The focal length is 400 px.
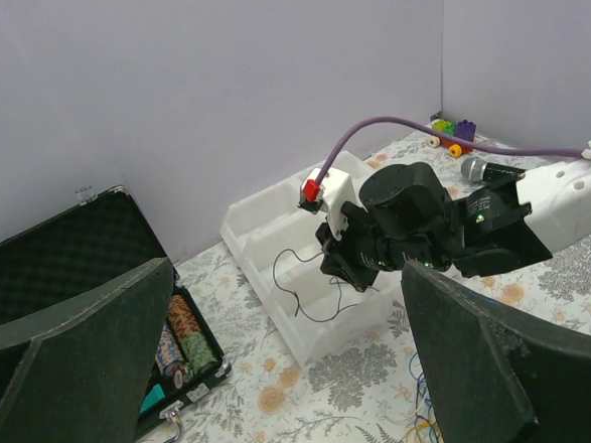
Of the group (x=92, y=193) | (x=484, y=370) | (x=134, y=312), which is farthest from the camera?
(x=92, y=193)

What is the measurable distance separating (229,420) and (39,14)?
2.028 feet

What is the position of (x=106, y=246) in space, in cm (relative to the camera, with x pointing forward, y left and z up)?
(66.2, 32.1, -4.2)

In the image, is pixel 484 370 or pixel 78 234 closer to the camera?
pixel 484 370

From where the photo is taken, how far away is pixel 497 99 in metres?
0.90

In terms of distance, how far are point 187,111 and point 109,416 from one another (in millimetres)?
661

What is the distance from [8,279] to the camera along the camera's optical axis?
605mm

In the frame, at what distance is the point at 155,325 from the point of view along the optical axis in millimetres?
131

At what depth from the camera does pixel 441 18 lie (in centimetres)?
90.8

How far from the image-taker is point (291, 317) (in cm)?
65.5

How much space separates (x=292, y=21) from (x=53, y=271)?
1.968ft

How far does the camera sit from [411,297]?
14.0cm

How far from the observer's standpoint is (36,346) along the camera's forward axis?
7.0cm

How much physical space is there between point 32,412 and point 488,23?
0.99m

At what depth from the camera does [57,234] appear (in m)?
0.62

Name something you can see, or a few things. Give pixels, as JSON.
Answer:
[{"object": "white plastic compartment tray", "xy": [261, 226]}]

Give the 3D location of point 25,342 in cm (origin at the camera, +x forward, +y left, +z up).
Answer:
(6.9, 4.8, -2.2)

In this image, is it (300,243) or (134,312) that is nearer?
(134,312)
